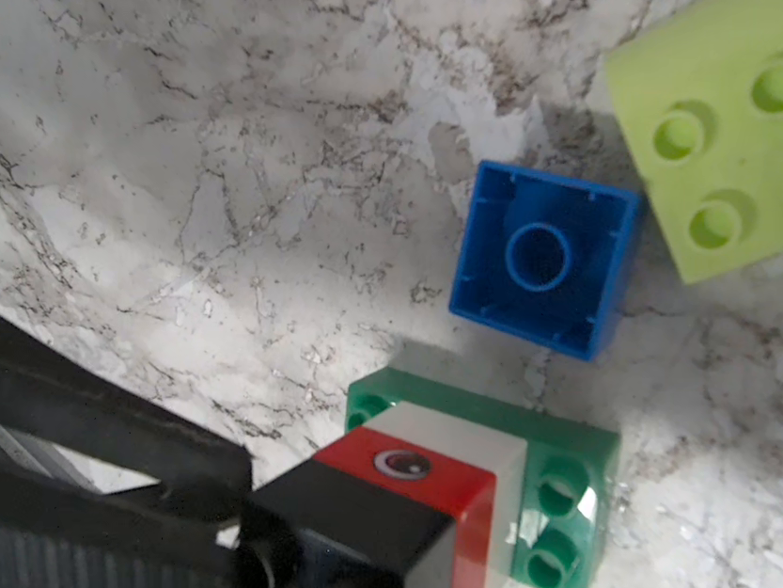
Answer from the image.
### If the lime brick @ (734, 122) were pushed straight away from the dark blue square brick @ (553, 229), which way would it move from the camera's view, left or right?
right

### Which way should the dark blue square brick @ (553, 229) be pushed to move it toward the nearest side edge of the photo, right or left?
right

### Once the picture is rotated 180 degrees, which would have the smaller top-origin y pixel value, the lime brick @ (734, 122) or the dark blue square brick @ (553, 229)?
the dark blue square brick

